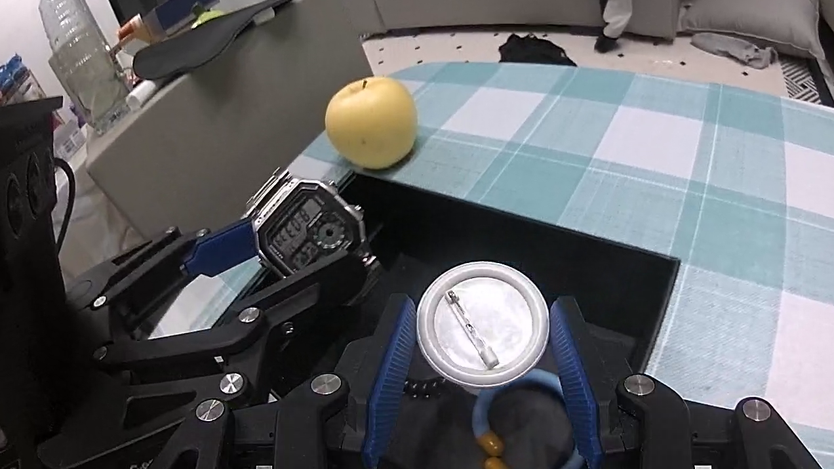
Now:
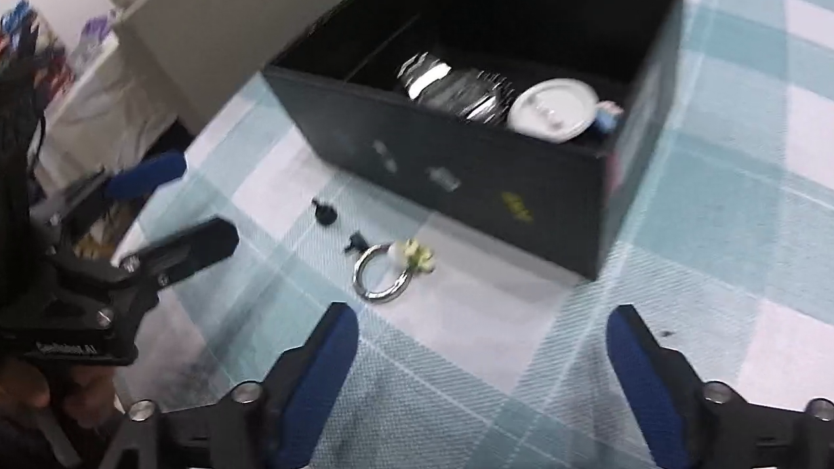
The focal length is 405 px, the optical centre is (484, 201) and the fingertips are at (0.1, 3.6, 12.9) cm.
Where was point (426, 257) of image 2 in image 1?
out of view
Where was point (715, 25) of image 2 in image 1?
[708, 211]
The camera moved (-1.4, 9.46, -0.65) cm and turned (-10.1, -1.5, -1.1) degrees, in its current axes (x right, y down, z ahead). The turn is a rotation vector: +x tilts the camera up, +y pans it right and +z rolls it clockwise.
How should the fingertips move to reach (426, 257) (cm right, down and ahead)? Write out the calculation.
Same point in image 1: out of view, so can't triangulate
Estimated depth ≈ 17.3 cm
Right of the camera = (x − centre x) × depth ÷ focal length = (426 − 484) × 17.3 ÷ 405 = -2.5 cm
Down from the camera = (y − centre y) × depth ÷ focal length = (257 − 201) × 17.3 ÷ 405 = 2.4 cm
From the fingertips = (right, down, depth) − fingertips = (-2.5, 2.4, 17.3) − (0.1, 3.6, 12.9) = (-2.6, -1.2, 4.4) cm
If I closed now, would that point be between the fingertips? no
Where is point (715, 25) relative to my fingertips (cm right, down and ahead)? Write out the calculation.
Same point in image 1: (708, 211)
Lens distortion: too large to triangulate
Estimated depth ≈ 23.4 cm
Right of the camera ≈ 16.4 cm
Down from the camera ≈ -12.5 cm
From the fingertips = (right, down, depth) − fingertips = (16.4, -12.5, 23.4) − (0.1, 3.6, 12.9) = (16.3, -16.1, 10.5) cm
If I closed now, would that point be between the fingertips? no
